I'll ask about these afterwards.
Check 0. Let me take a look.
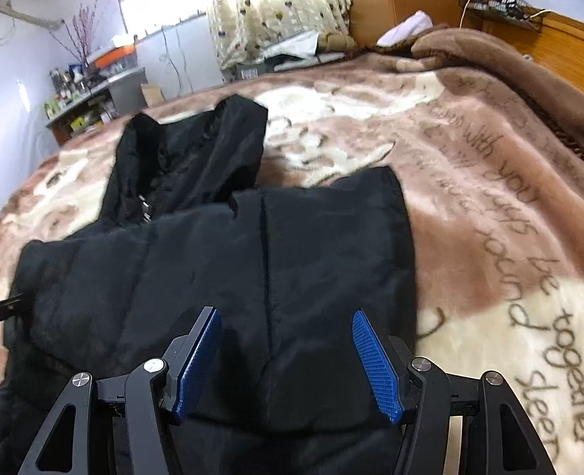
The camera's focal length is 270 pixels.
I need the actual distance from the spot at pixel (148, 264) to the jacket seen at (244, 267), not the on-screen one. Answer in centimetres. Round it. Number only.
7
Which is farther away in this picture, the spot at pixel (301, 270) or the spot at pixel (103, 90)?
spot at pixel (103, 90)
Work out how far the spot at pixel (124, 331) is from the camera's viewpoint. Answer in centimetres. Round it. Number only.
14
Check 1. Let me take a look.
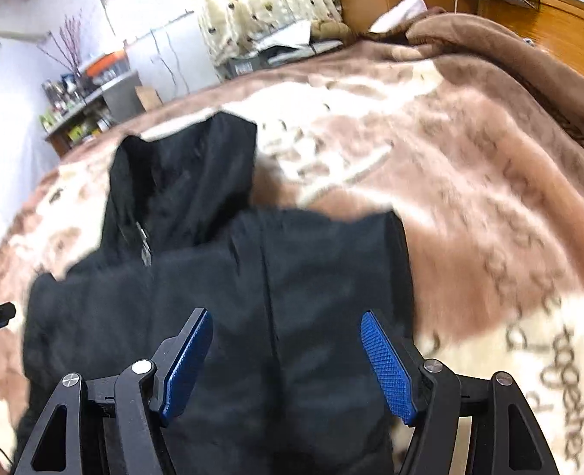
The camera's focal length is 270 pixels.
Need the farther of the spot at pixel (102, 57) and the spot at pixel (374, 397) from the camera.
spot at pixel (102, 57)
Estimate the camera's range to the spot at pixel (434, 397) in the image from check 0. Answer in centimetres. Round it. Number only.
6
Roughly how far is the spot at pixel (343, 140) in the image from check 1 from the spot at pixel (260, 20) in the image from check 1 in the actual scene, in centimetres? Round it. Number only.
150
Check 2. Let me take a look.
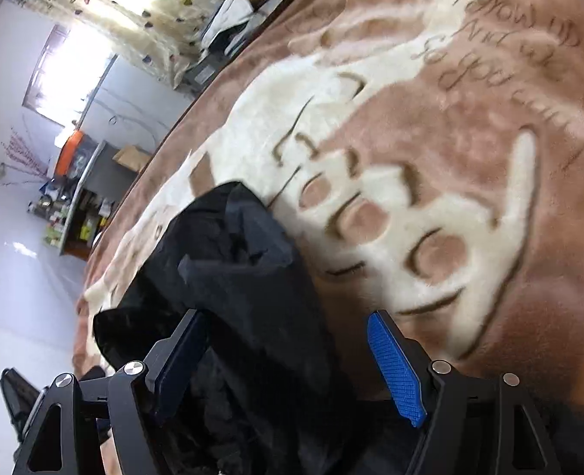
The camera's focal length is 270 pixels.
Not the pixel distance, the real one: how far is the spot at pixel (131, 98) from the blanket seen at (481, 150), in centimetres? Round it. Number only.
174
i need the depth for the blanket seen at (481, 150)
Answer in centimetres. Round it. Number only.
15
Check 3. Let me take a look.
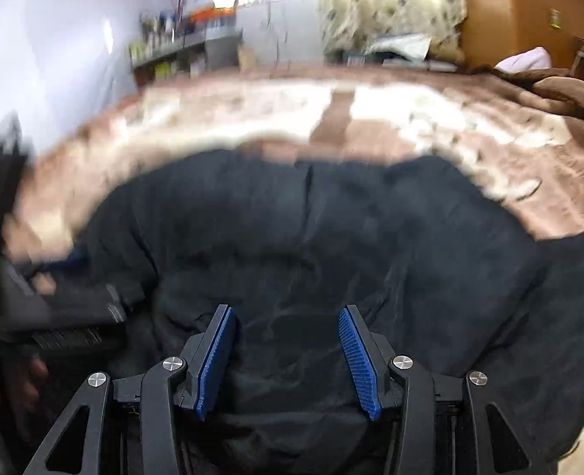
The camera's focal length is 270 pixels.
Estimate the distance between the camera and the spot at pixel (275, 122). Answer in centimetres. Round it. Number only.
47
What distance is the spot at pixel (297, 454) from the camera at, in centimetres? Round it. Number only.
8
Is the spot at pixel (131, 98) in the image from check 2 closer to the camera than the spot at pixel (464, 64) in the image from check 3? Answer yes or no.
no
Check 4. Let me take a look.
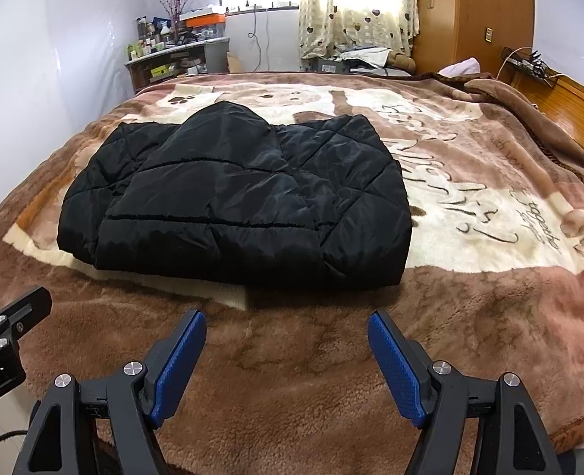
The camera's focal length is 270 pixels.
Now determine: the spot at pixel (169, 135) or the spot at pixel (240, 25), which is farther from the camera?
spot at pixel (240, 25)
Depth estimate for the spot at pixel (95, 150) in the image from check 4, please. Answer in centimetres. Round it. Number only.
57
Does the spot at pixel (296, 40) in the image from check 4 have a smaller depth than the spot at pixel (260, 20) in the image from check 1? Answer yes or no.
no
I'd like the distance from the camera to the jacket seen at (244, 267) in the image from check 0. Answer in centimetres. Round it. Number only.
16
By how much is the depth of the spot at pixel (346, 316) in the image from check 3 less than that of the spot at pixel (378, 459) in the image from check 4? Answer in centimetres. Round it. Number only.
5
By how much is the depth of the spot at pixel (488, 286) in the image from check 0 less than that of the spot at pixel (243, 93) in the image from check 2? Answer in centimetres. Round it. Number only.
27
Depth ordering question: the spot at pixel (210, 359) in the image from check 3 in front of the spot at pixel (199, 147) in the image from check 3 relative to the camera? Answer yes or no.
yes
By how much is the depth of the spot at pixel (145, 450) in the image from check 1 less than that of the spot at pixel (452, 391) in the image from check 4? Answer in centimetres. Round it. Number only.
2
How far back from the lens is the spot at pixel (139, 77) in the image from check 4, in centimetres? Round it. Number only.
159
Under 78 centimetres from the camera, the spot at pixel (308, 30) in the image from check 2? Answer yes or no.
yes
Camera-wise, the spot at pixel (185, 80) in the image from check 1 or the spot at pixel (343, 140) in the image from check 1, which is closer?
spot at pixel (343, 140) in the image from check 1
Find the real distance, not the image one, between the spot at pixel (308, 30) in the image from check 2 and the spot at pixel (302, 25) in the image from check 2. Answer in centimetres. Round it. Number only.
4
